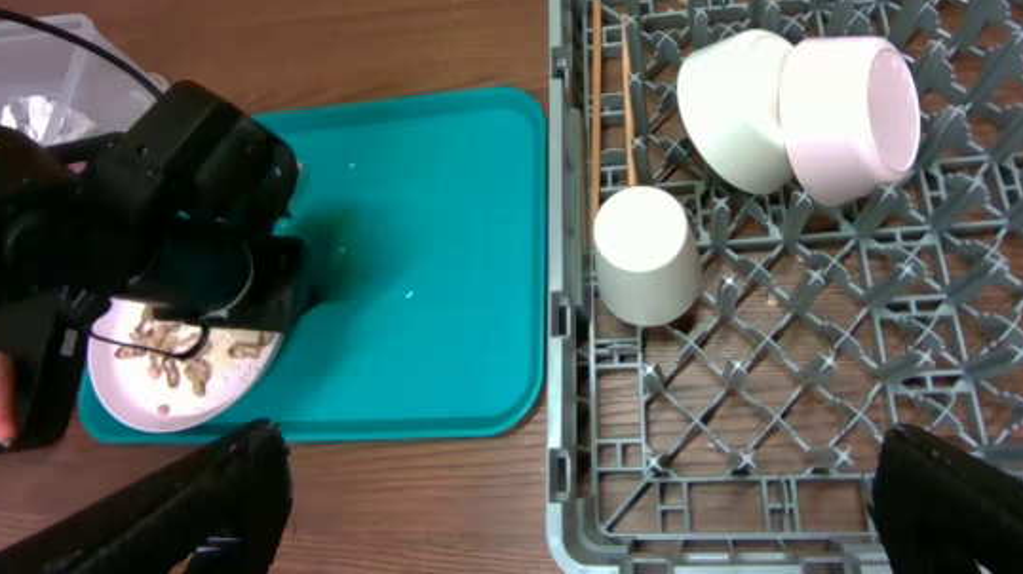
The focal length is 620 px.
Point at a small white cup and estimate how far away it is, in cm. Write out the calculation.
Pixel: (647, 259)
Edge pixels: (595, 260), (697, 252)
Span in the image = sqrt((697 - 595)**2 + (260 - 252)**2) = 102 px
Real span ~ 6.3 cm
Depth = focal length * real span / span in the image = 620 * 6.3 / 102 = 38.3 cm
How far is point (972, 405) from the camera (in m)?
0.397
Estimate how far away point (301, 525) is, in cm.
47.0
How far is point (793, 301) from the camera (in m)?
0.439
